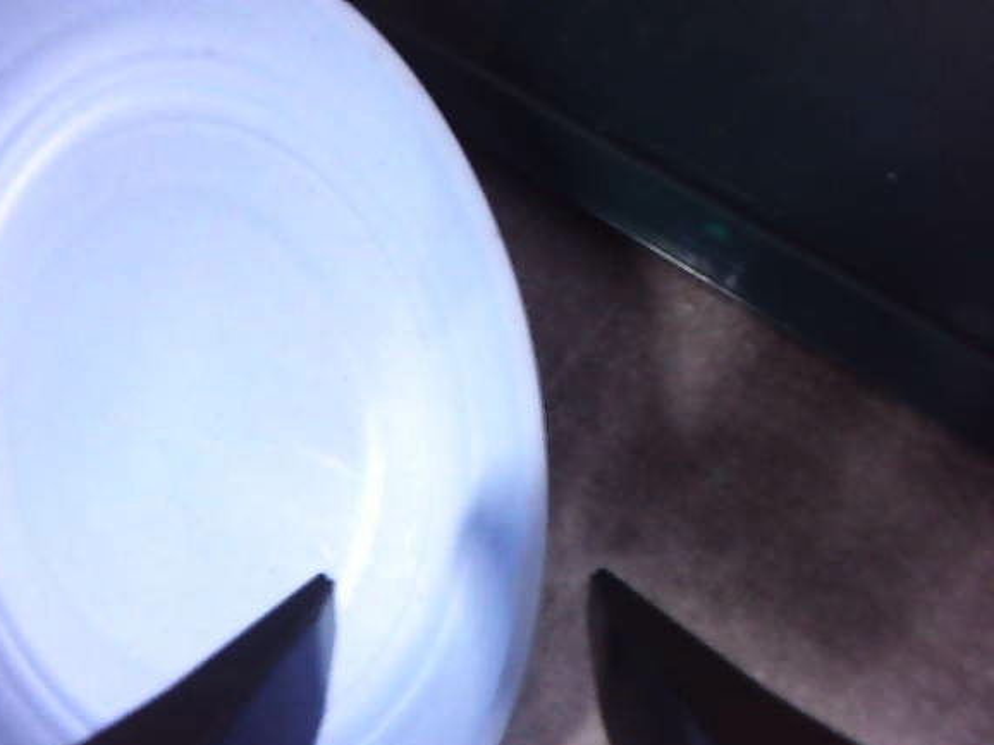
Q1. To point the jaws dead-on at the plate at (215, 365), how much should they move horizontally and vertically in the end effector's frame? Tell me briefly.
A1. Shift 0.051 m left and 0.023 m up.

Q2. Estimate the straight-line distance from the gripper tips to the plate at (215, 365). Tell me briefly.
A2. The gap is 0.074 m.

